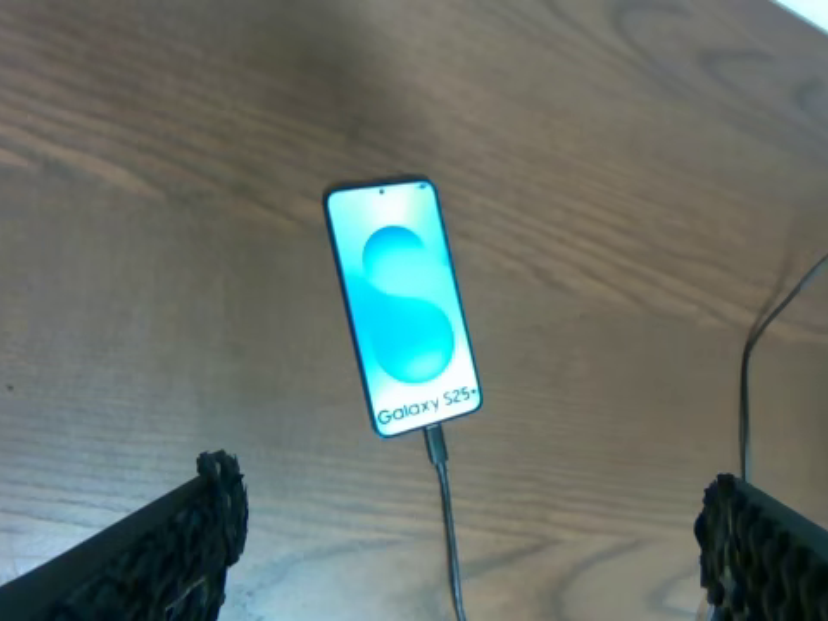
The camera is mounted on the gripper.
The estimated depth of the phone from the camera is 0.356m.
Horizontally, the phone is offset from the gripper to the left.
